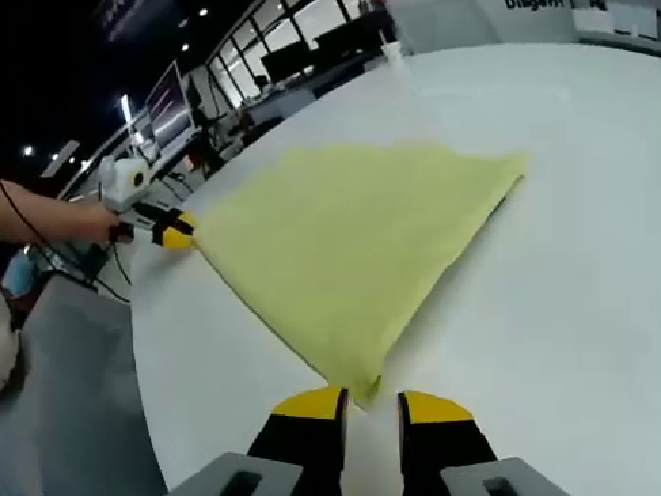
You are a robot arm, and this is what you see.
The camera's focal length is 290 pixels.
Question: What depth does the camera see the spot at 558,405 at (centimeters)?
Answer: 7.7 cm.

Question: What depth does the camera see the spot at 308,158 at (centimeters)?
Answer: 40.3 cm.

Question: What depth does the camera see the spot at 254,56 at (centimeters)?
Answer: 462.1 cm.

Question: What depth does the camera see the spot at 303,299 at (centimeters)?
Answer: 19.4 cm.

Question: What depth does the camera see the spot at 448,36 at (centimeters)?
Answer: 89.8 cm.

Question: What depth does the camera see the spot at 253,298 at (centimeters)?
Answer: 22.6 cm.

